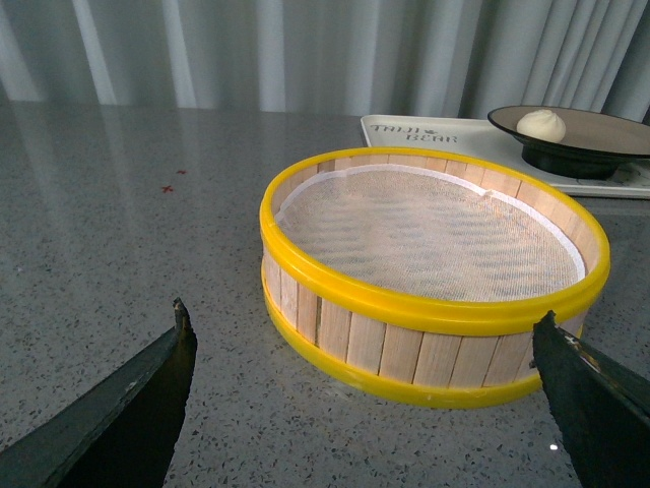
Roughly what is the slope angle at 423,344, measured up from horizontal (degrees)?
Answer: 90
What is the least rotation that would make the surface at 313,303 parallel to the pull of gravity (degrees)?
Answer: 4
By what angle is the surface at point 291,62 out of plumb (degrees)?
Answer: 3
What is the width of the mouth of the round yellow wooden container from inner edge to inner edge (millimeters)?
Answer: 211
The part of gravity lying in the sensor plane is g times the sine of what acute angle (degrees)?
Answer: 59
